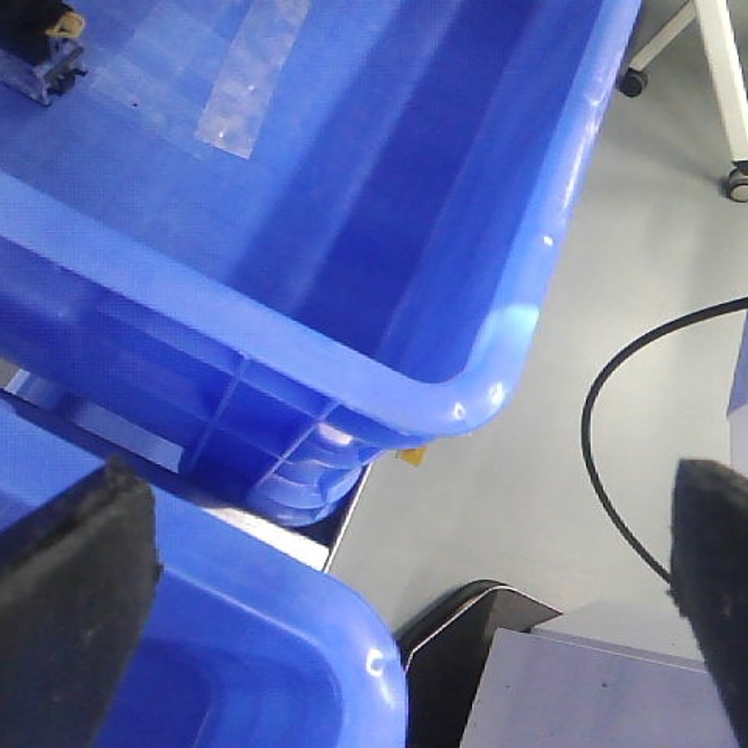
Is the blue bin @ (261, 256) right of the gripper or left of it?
Left
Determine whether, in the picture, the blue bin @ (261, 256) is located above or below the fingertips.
Above
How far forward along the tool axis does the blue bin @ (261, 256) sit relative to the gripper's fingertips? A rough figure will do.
27 cm
